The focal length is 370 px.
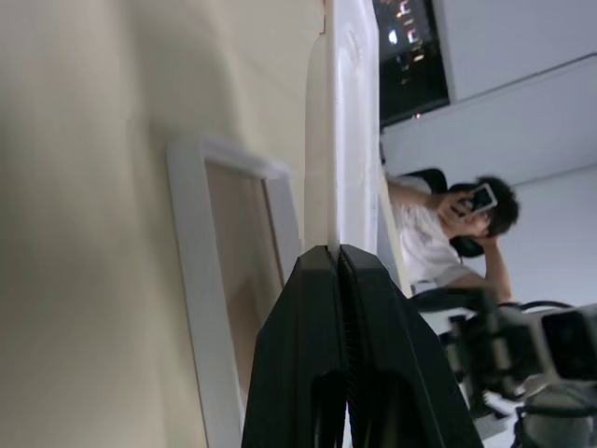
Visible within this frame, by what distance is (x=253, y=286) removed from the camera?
0.213 meters

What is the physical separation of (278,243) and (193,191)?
0.085 m

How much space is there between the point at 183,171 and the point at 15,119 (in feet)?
0.243

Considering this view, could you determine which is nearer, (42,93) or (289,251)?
(42,93)

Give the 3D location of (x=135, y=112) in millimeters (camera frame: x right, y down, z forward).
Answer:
(-75, -52, 167)

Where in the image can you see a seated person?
[448,234]

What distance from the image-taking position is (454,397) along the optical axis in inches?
2.22

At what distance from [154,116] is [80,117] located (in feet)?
0.135

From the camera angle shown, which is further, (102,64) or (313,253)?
(102,64)

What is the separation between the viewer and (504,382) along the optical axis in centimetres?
24.9

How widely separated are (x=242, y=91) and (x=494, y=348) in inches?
10.21

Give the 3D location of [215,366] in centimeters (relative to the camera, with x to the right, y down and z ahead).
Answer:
(-3.8, 6.4, 16.7)

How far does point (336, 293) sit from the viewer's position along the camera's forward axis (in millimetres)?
71

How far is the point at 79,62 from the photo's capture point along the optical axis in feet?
0.478

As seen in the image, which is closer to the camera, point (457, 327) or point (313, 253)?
point (313, 253)

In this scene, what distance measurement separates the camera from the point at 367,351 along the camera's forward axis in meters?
0.060

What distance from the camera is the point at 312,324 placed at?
6.4cm

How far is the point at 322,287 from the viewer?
0.234 ft
